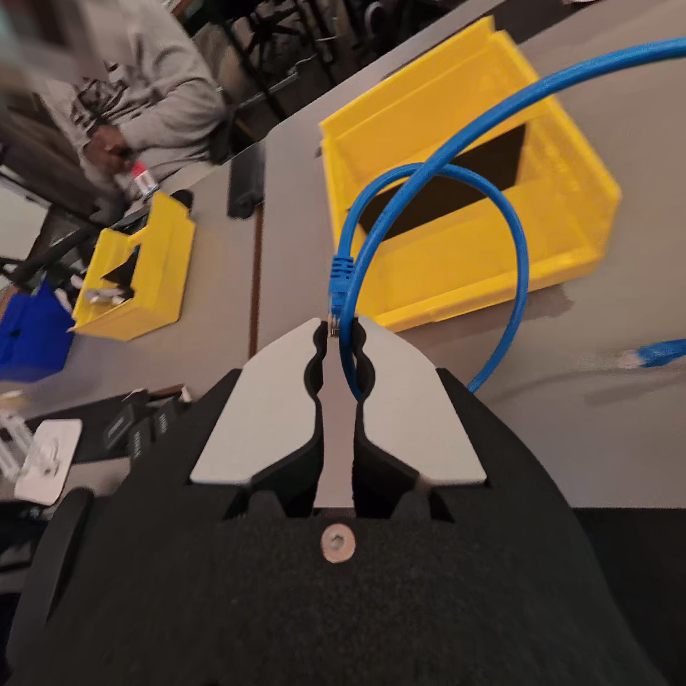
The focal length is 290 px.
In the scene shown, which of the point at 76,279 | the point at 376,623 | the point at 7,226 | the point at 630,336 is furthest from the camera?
the point at 7,226

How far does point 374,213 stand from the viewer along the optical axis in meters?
0.357

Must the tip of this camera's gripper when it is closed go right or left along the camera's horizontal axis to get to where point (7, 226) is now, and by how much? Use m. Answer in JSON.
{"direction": "left", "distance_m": 4.138}

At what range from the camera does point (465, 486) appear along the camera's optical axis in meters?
0.062

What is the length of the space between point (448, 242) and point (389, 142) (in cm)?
18.0

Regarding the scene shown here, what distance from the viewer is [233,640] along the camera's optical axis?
0.128 ft

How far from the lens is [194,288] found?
610 mm

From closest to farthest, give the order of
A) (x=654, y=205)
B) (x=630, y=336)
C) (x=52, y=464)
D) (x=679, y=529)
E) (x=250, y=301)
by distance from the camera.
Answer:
(x=679, y=529)
(x=630, y=336)
(x=654, y=205)
(x=250, y=301)
(x=52, y=464)

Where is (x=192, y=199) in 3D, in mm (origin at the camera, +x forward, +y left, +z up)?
(749, 392, 372)

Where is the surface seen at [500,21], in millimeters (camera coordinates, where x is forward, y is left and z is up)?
(440, -240, 491)

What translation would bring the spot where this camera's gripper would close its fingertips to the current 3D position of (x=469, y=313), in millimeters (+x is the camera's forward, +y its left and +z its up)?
(176, -142, 23)

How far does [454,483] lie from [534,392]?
258mm

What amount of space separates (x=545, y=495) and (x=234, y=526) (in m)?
0.062

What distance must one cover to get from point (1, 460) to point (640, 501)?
1.072m

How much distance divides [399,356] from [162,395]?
0.579 meters

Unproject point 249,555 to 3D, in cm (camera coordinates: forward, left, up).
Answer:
(4.7, 1.5, -3.5)

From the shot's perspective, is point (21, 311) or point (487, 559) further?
point (21, 311)

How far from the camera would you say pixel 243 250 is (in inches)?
22.41

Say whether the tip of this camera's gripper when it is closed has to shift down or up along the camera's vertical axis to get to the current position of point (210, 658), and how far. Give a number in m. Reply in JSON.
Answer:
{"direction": "down", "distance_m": 0.051}

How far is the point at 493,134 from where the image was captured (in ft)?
1.091

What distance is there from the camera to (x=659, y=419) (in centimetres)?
22.5

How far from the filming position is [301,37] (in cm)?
217.0

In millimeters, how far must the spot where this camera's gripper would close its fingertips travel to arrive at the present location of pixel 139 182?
1156

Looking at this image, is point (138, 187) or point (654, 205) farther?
point (138, 187)

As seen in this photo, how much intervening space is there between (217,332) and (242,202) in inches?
11.22

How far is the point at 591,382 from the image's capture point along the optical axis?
252 mm

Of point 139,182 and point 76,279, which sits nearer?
point 76,279
